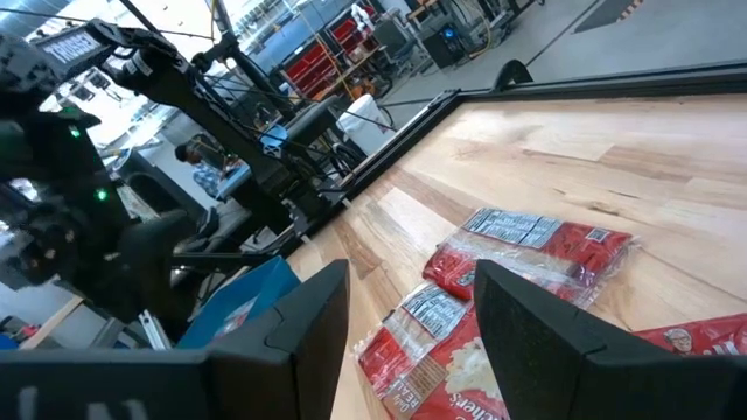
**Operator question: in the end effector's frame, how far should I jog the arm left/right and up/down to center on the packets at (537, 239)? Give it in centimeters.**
13.6 cm right; 8.8 cm down

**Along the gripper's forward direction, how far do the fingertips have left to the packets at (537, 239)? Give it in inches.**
8.7 in

